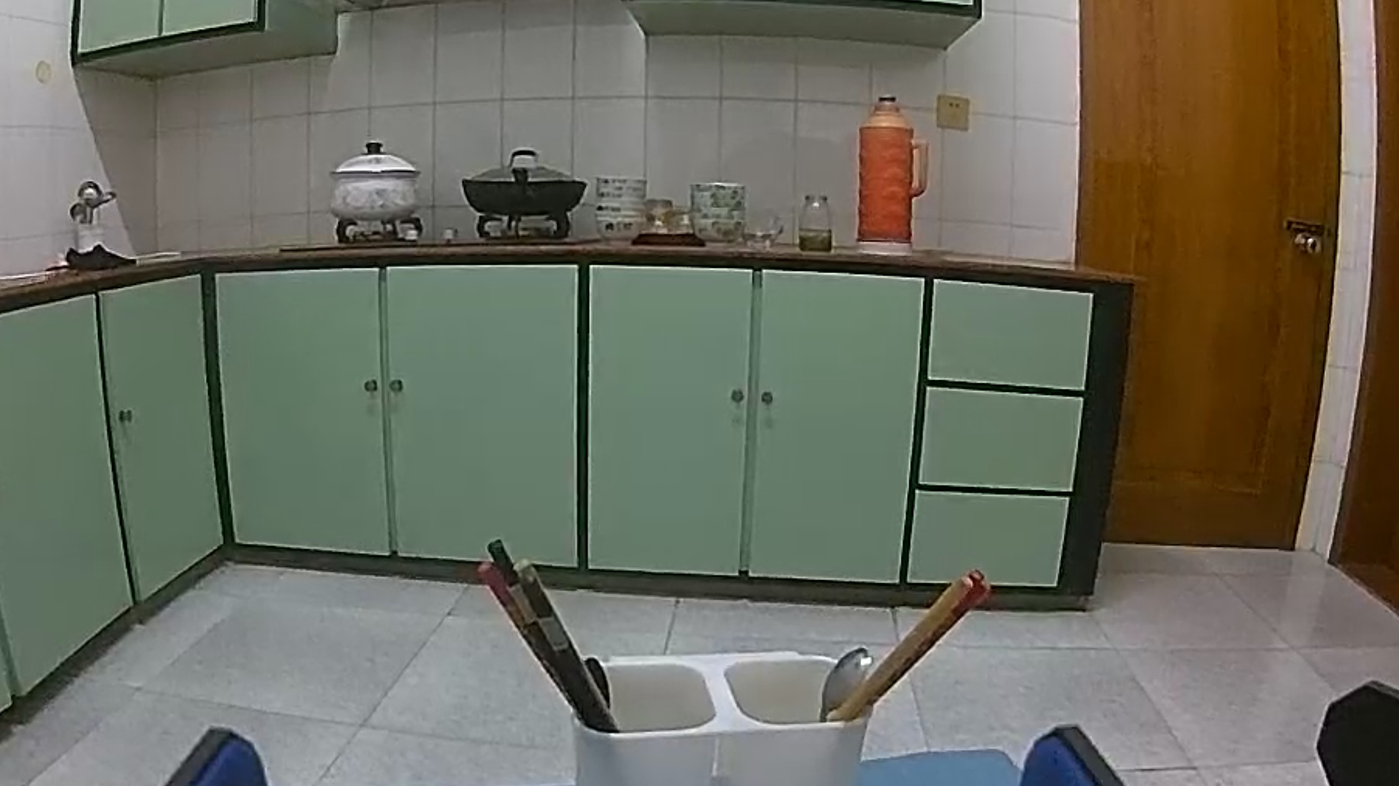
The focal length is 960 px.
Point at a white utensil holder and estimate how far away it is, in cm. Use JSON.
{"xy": [720, 763], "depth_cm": 44.7}
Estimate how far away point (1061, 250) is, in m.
2.338
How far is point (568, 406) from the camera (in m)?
2.063
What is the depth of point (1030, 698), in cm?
167.1
